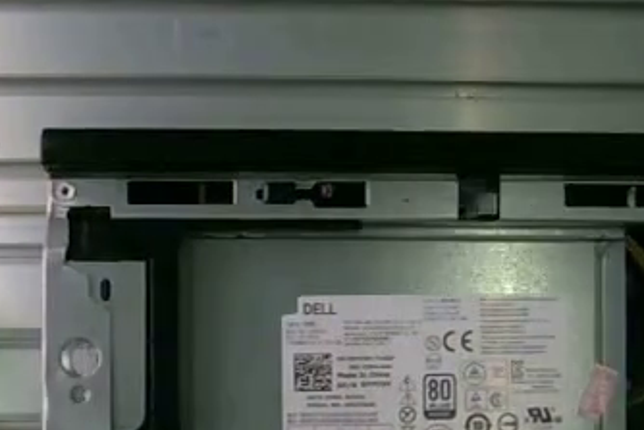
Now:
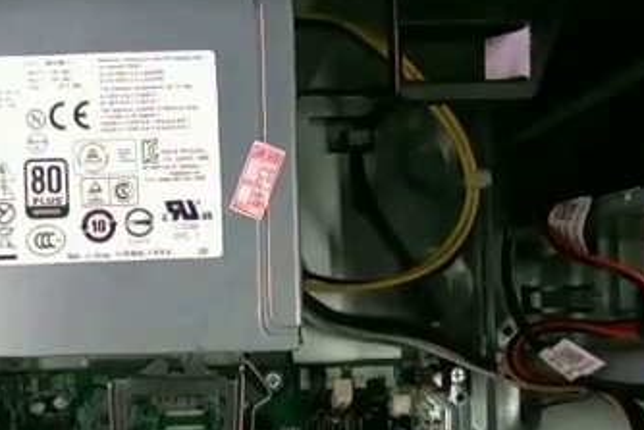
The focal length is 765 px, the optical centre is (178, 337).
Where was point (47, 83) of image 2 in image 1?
[442, 316]
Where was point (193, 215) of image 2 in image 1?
[548, 418]
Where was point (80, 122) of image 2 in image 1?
[465, 346]
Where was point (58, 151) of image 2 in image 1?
[449, 368]
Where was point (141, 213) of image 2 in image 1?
[509, 416]
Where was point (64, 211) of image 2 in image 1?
[452, 414]
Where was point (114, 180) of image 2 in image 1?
[490, 391]
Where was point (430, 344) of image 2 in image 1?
out of view
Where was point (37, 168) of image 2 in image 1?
[433, 381]
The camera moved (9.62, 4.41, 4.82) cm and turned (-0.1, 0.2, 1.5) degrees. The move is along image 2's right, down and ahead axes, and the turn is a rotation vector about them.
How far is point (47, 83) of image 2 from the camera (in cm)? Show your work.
In image 1: (442, 316)
Lens distortion: small
With the camera's turn undone = (442, 316) rotated by (0.1, -0.2, -1.5) degrees = (438, 308)
Parallax in x = 438 − 47 = 391 px
Pixels from centre = 438 − 178 = 260 px
Depth = (focal length × move right − pixels from centre × move ahead) ÷ parallax = (765 × 9.62 − 260 × 4.82) ÷ 391 = (7359.3 − 1253.2) ÷ 391 = 6106.1 ÷ 391 = 15.6 cm
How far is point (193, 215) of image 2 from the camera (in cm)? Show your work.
In image 1: (548, 418)
Lens distortion: small
With the camera's turn undone = (548, 418) rotated by (0.1, -0.2, -1.5) degrees = (547, 407)
Parallax in x = 547 − 193 = 354 px
Pixels from centre = 547 − 178 = 369 px
Depth = (focal length × move right − pixels from centre × move ahead) ÷ parallax = (765 × 9.62 − 369 × 4.82) ÷ 354 = (7359.3 − 1778.58) ÷ 354 = 5580.72 ÷ 354 = 15.8 cm
